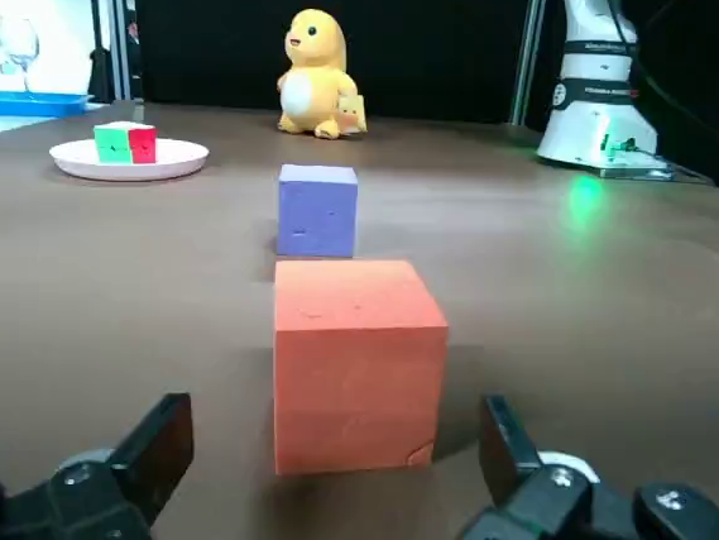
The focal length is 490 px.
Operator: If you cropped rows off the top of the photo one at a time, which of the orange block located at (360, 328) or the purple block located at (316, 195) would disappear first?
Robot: The purple block.
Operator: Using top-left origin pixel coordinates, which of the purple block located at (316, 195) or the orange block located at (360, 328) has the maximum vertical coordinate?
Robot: The orange block.
